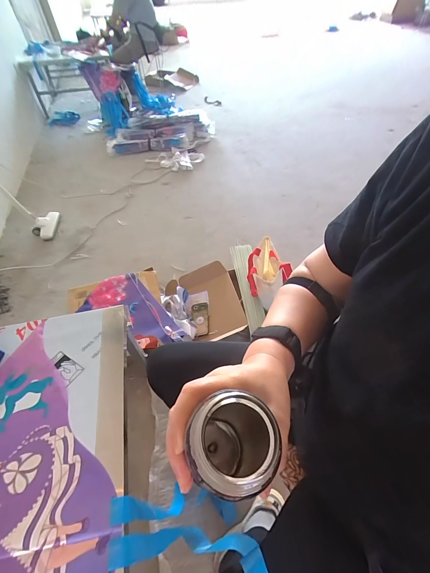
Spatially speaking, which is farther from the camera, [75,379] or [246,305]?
[246,305]

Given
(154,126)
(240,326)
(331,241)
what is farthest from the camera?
(154,126)

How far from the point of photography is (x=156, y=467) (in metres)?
0.894

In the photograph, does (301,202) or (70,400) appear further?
(301,202)

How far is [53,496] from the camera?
50.4cm

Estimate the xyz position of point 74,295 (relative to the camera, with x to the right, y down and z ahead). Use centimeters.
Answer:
(-61.2, 4.0, 118.0)

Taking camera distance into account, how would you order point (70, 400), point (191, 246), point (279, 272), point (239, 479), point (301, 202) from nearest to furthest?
1. point (239, 479)
2. point (70, 400)
3. point (279, 272)
4. point (191, 246)
5. point (301, 202)

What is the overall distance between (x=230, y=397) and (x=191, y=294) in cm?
109.6

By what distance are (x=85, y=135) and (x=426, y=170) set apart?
264.1 cm

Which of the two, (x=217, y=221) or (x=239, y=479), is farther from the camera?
(x=217, y=221)

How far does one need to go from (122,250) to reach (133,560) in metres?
1.297

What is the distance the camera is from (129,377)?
106.9 centimetres

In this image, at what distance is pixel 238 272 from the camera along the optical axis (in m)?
1.262

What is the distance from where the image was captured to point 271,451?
16.4 cm

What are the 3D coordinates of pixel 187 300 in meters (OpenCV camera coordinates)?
(-0.128, 0.066, 1.250)

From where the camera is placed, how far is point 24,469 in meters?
0.529

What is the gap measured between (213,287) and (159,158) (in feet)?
4.077

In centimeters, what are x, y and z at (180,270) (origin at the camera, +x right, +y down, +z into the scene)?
(-17.9, -8.2, 141.4)

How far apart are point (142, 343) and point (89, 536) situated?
603 millimetres

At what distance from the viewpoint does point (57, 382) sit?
63.4 cm

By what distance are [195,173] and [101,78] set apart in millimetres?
1082

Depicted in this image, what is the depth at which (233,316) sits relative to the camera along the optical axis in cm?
120.3

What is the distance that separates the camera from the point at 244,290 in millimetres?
1214
